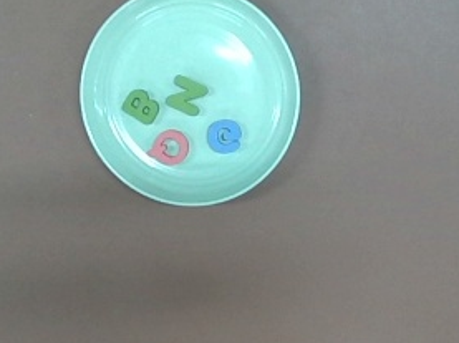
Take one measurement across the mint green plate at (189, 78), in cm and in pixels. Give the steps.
Real span ≈ 19.6 cm
Edges: (82, 94), (299, 94)
Span in the image = 299 - 82 = 217 px
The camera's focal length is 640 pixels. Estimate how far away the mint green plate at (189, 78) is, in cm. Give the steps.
Distance = focal length * real span / span in the image = 640 * 19.6 / 217 = 57.8 cm
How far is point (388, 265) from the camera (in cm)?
62.6
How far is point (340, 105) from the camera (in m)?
0.598
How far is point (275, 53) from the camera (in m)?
0.580
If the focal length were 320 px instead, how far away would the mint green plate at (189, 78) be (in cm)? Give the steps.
Distance = focal length * real span / span in the image = 320 * 19.6 / 217 = 28.9 cm
